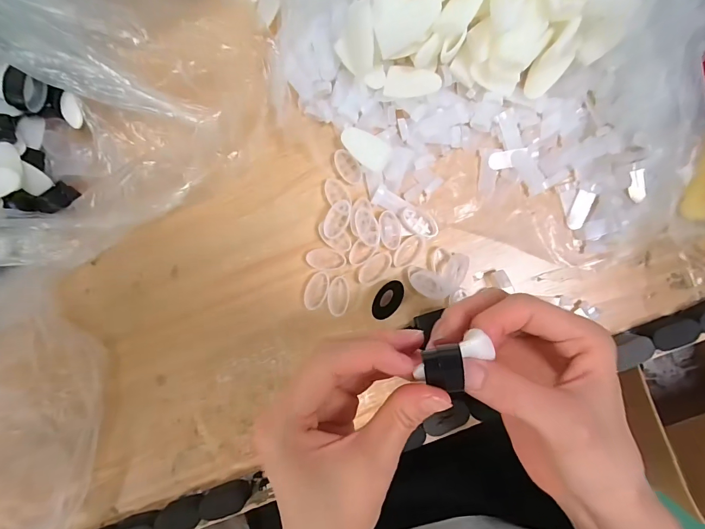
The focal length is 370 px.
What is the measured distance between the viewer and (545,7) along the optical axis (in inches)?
9.55

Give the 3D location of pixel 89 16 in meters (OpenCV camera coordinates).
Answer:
(-0.159, -0.150, 0.222)

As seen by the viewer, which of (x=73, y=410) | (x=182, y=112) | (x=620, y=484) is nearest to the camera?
(x=620, y=484)

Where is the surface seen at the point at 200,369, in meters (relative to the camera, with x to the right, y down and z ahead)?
(-0.130, 0.089, 0.312)

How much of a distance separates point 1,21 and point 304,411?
0.949 ft

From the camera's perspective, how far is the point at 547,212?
1.003 feet

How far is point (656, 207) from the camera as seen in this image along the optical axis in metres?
0.273

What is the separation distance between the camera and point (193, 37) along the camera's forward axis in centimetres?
24.2

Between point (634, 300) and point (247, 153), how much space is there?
334mm

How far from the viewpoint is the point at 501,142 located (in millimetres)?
306

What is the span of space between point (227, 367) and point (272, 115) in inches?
8.33

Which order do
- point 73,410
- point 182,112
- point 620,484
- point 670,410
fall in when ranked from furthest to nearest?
1. point 670,410
2. point 73,410
3. point 182,112
4. point 620,484

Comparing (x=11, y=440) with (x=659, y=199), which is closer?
(x=659, y=199)

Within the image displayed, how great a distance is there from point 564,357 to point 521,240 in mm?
137

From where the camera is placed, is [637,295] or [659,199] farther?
[637,295]

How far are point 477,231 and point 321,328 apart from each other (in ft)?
0.506

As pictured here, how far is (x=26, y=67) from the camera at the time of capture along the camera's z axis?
0.763 ft

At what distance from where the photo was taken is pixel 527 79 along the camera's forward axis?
297 millimetres

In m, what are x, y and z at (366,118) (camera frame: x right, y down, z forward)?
(0.012, -0.121, 0.304)

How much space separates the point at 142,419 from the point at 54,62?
0.273m

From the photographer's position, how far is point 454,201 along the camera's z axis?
310 millimetres

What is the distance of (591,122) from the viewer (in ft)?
0.973
